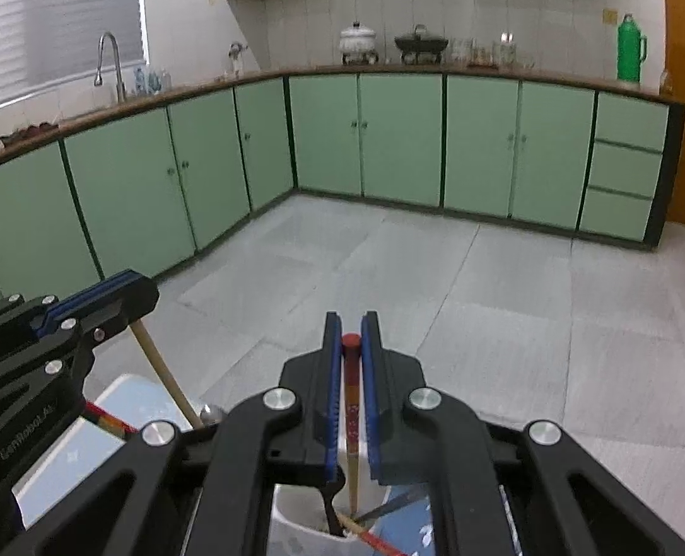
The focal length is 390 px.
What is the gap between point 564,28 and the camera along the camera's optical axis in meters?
1.566

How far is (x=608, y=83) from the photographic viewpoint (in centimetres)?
127.4

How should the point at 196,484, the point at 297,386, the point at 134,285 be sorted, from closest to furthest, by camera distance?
the point at 196,484 → the point at 297,386 → the point at 134,285

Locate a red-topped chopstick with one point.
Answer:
(352, 416)

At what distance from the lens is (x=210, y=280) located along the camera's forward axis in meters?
1.641

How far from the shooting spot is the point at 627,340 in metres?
1.103

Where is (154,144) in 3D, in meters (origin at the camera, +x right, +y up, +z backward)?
(-0.782, 0.530, -1.395)

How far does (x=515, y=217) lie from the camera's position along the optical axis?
1.821 m

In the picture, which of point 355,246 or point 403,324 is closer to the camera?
point 403,324

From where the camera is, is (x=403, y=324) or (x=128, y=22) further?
(x=128, y=22)

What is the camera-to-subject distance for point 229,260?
1789 millimetres

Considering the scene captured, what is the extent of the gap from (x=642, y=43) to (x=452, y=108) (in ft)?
3.417

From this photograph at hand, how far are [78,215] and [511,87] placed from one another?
190.9 centimetres

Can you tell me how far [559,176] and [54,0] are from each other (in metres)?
2.647

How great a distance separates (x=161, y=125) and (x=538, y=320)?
5.458 feet

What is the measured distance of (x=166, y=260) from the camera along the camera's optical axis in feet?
5.308

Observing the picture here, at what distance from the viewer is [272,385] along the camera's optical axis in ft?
3.752

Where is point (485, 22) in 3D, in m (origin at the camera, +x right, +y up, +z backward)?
(0.837, 1.460, -1.771)
